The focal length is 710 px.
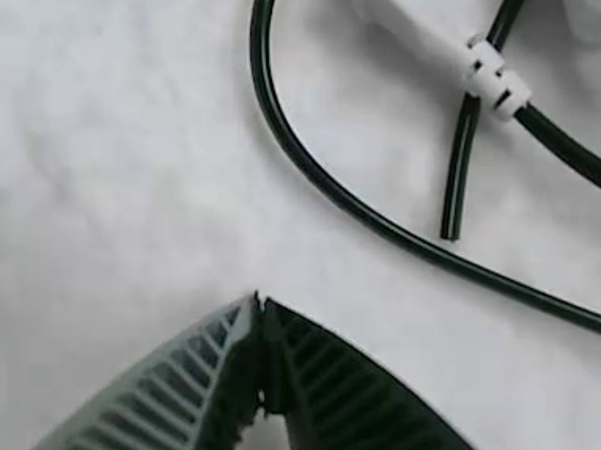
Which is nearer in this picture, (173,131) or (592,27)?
(592,27)

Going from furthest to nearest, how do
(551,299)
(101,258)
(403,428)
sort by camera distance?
(101,258) → (551,299) → (403,428)

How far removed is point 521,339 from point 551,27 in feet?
0.176

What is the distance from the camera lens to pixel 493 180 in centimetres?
12.5

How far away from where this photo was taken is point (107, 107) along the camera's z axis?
14.3 cm

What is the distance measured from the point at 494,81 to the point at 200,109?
0.180 feet

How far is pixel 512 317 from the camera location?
0.124 m

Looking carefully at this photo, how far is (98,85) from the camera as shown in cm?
14.3

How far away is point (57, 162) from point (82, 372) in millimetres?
42

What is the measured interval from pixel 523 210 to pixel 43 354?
0.097m

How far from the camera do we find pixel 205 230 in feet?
0.450

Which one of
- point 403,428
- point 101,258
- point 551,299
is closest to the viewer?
point 403,428

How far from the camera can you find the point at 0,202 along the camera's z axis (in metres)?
0.148

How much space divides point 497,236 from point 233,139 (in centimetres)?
5.2

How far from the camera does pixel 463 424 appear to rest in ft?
0.415

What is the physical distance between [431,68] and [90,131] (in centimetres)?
6.9

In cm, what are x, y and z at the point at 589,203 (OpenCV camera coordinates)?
(4.8, -0.4, 12.1)

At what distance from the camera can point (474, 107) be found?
4.90 inches

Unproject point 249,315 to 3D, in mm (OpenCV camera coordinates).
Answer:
(-9, 16, 127)

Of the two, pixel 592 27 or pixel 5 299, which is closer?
pixel 592 27

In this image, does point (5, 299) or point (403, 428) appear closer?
point (403, 428)

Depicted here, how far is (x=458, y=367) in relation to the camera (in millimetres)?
126

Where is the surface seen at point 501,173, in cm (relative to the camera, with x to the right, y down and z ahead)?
(3.5, -0.9, 12.5)
